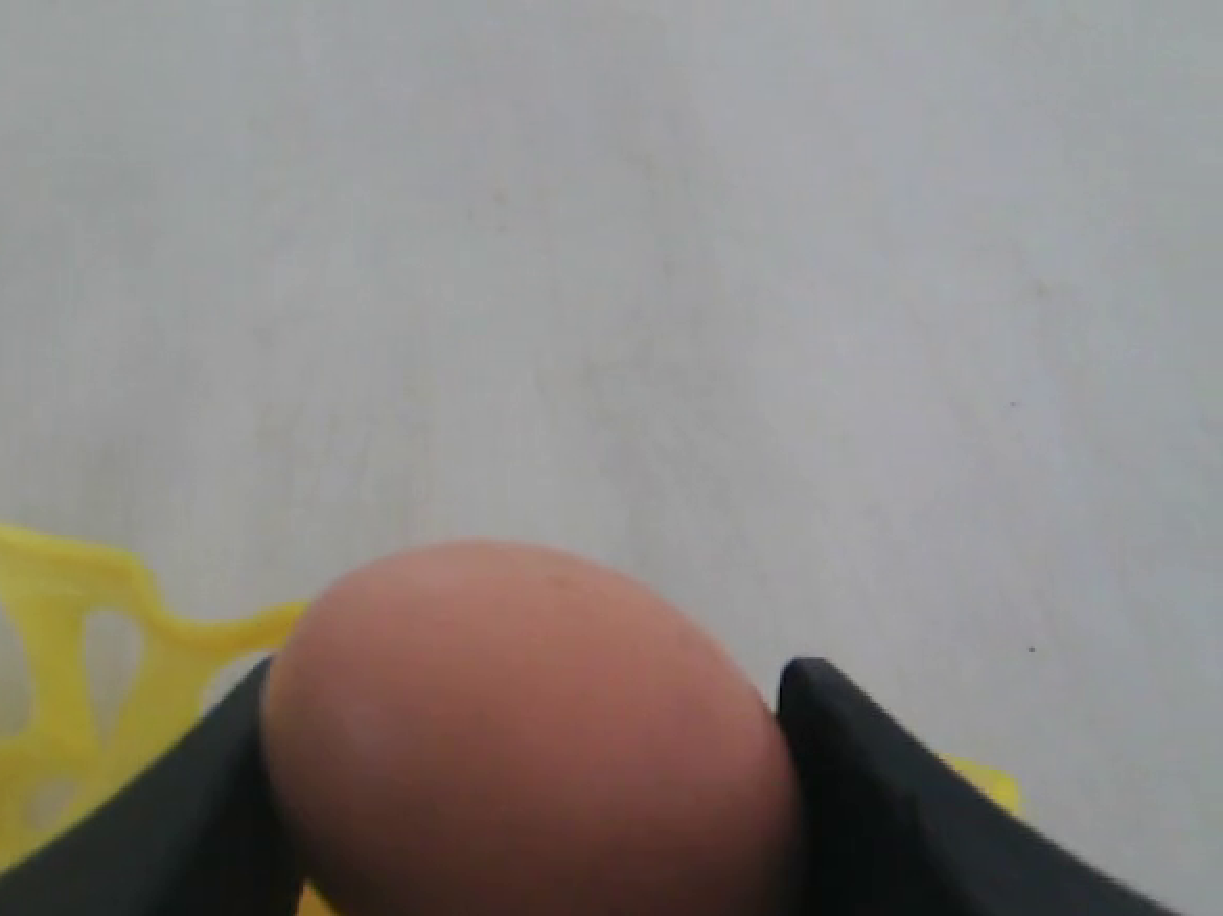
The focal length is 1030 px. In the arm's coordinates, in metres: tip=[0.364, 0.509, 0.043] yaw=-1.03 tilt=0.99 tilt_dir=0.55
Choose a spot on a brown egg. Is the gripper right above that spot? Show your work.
Brown egg: pixel (536, 774)
Where the gripper would land: (546, 735)
Error right in the picture ≈ -0.001 m
Error up in the picture ≈ -0.013 m
Picture right, in the arm's axes = (cos(yaw), sin(yaw)) = (cos(-1.03), sin(-1.03)) = (0.515, -0.857)
Picture up, in the arm's axes = (-sin(yaw), cos(yaw)) = (0.857, 0.515)
Move = error right × picture right + error up × picture up = -0.001 × (0.515, -0.857) + (-0.013) × (0.857, 0.515) = (-0.012, -0.006) m
New position = tip + move = (0.364, 0.509) + (-0.012, -0.006) = (0.352, 0.503) m
Length of the move = √((-0.012)² + (-0.006)²) = 0.013 m
Lined up (within 0.02 m)? 0.013 < 0.02, so yes
